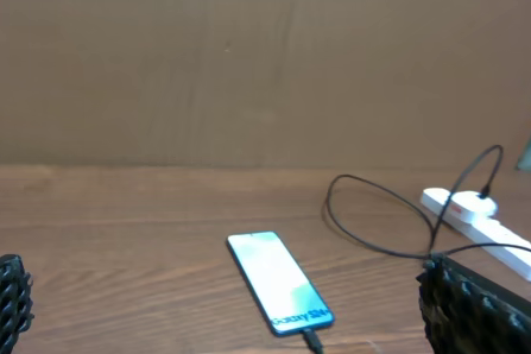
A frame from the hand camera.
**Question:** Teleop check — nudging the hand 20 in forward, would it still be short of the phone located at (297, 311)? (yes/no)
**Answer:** No

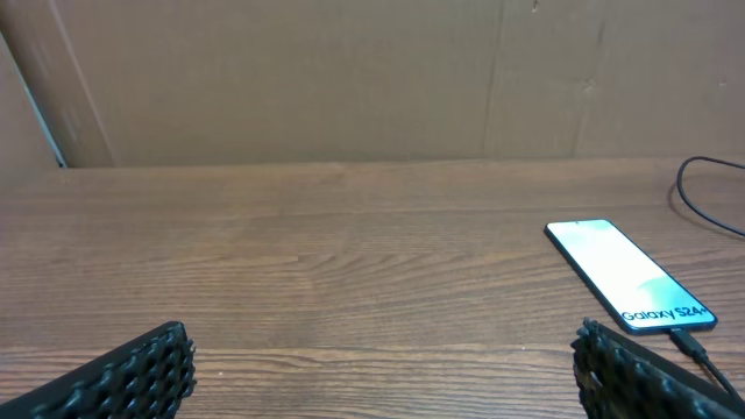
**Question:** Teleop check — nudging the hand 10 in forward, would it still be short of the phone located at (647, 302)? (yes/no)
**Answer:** No

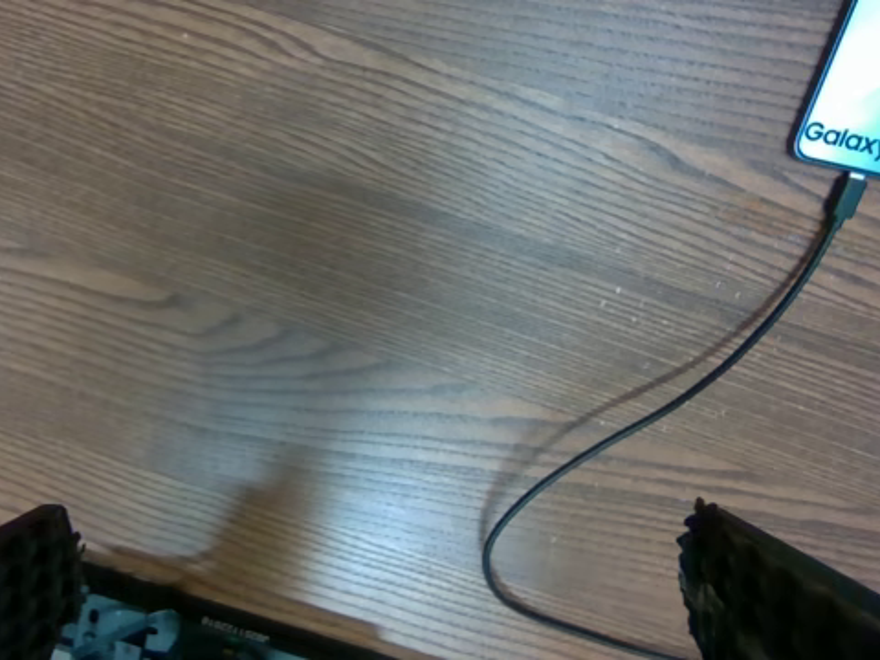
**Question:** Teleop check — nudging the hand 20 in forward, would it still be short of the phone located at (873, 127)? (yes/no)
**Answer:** No

